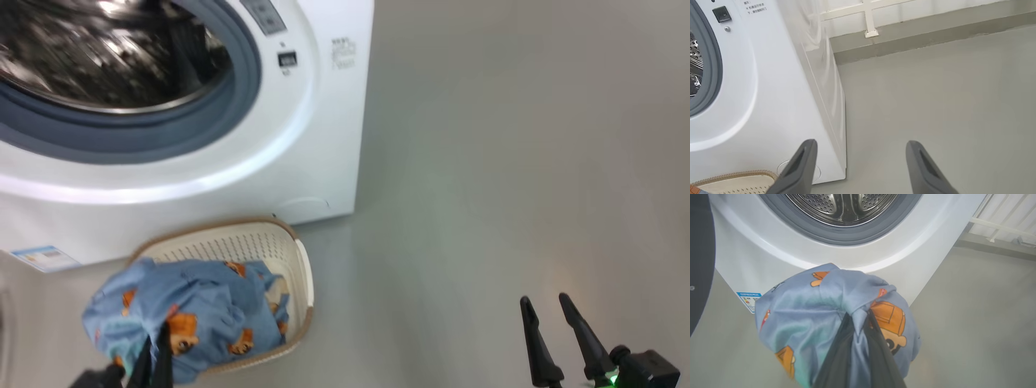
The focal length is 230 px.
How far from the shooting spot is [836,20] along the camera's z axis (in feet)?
3.72

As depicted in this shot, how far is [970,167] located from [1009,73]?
1.466 ft

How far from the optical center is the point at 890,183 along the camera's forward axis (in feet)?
1.77

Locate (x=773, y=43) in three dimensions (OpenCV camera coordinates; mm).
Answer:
(-139, -81, 345)

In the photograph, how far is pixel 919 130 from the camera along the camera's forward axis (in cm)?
66.6

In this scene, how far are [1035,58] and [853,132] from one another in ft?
2.38

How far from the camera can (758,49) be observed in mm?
348

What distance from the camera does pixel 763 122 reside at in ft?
1.40

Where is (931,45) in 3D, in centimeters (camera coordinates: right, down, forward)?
(32.7, -24.5, 111.3)

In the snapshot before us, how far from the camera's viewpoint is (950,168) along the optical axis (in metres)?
0.54

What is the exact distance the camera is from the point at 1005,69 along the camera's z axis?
0.83 m

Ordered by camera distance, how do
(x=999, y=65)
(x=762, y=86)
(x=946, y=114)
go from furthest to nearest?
(x=999, y=65), (x=946, y=114), (x=762, y=86)

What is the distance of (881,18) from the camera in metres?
1.21

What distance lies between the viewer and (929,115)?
2.340 ft

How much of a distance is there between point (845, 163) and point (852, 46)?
2.191ft

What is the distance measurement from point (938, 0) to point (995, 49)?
0.41 m

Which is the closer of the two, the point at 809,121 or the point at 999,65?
the point at 809,121

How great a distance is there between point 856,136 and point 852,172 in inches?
5.22

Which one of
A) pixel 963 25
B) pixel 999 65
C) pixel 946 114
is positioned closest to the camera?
pixel 946 114

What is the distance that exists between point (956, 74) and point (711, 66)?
0.79 m

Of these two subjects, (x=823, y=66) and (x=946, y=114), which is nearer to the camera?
(x=823, y=66)

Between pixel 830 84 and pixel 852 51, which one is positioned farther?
pixel 852 51

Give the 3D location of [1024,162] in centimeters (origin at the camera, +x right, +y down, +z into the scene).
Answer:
(37.1, 15.2, 51.8)
